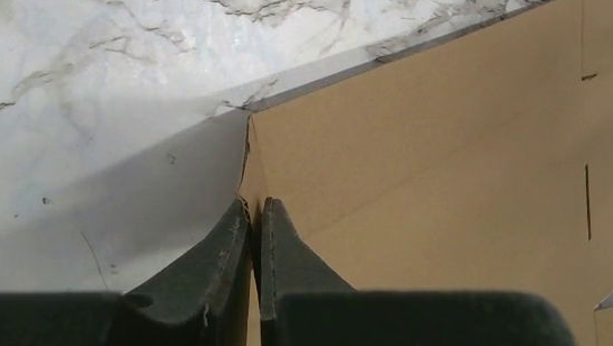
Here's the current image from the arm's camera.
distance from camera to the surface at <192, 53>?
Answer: 17.5 centimetres
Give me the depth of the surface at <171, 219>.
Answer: 17.8 centimetres
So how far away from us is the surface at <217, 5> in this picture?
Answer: 17.7 centimetres
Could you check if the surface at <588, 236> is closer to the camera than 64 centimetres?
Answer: Yes
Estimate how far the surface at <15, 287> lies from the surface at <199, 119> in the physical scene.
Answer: 8.2 centimetres
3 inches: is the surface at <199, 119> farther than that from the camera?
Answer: Yes
